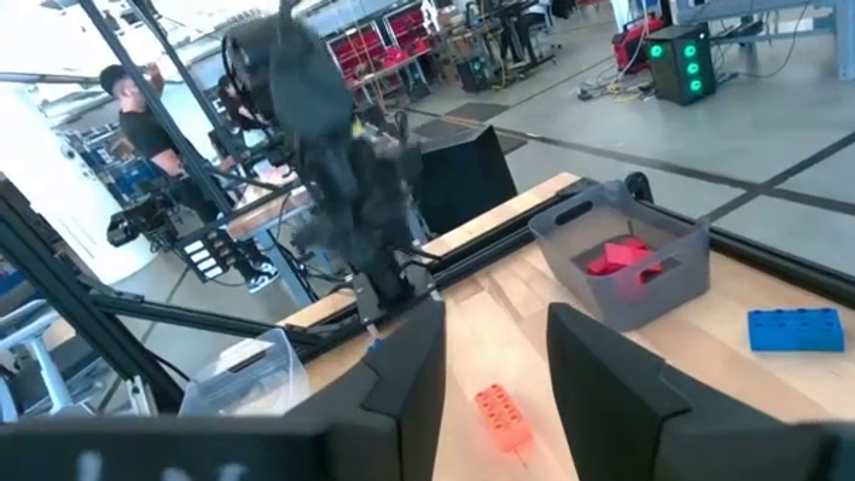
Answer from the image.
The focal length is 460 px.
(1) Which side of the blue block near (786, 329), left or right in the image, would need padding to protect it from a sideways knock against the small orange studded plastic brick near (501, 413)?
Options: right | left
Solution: left
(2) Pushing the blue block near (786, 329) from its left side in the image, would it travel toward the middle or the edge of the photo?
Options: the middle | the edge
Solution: the edge
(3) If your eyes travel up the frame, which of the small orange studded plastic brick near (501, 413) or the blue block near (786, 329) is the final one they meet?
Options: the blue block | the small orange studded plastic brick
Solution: the blue block
